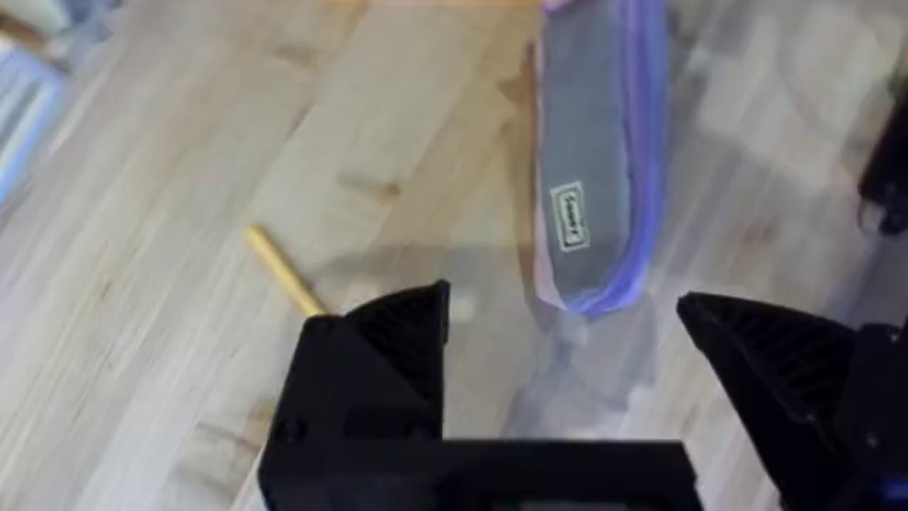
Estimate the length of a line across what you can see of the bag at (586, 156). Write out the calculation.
Real span ~ 7.4 cm
Opposite edges: (537, 156), (665, 157)
Span in pixels = sqrt((665 - 537)**2 + (157 - 156)**2) = 128 px
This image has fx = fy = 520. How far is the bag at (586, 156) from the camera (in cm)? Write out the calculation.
Distance = focal length * real span / span in pixels = 520 * 7.4 / 128 = 30.1 cm
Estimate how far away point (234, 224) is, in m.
0.35
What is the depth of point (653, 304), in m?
0.35
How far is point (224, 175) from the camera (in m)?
0.36
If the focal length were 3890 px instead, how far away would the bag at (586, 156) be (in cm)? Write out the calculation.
Distance = focal length * real span / span in pixels = 3890 * 7.4 / 128 = 224.9 cm
